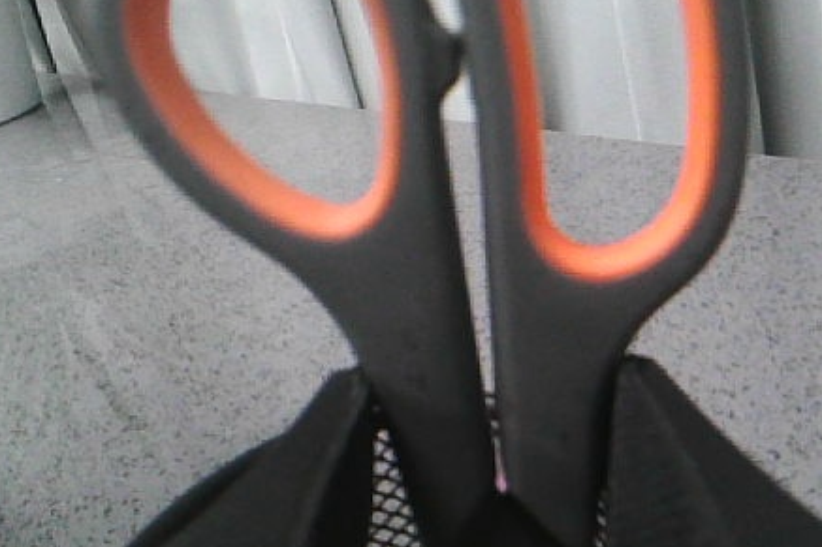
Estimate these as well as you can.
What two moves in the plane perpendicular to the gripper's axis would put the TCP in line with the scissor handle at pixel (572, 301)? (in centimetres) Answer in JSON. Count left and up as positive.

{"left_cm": -0.8, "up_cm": 2.2}

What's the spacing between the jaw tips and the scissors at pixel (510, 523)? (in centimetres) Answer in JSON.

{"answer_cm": 1.1}

